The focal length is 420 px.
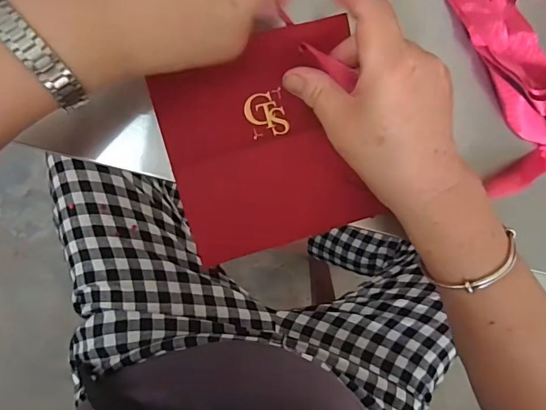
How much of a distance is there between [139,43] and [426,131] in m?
0.153

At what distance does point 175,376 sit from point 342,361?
18.8 cm

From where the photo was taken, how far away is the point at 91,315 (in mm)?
465

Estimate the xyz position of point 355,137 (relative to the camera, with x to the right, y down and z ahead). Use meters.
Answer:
(0.048, -0.039, 0.238)

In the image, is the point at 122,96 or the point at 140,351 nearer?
the point at 122,96

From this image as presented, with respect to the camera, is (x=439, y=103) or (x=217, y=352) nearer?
(x=439, y=103)

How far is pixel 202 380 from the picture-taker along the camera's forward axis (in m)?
0.371

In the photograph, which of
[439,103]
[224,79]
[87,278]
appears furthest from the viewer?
[87,278]

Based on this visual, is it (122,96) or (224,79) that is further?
(122,96)

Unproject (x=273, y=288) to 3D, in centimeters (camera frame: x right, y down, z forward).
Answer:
(0.2, 22.0, 110.3)

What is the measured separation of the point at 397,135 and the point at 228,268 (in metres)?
0.886

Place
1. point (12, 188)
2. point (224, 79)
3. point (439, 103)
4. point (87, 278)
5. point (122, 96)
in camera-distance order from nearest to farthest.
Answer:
point (439, 103) < point (224, 79) < point (122, 96) < point (87, 278) < point (12, 188)

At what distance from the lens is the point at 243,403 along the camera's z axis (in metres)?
0.360

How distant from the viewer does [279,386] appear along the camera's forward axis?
1.254 feet

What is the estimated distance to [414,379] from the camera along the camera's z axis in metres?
0.494

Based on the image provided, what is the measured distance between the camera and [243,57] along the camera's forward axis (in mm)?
270

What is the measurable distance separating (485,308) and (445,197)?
0.229 ft

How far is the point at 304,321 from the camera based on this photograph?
51.3 cm

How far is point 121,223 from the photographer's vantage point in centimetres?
47.5

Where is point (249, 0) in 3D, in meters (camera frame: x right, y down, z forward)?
(-0.011, -0.098, 0.198)

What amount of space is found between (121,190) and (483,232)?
38.4 cm

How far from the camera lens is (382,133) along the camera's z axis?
0.225 meters

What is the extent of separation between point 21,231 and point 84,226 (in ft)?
2.247
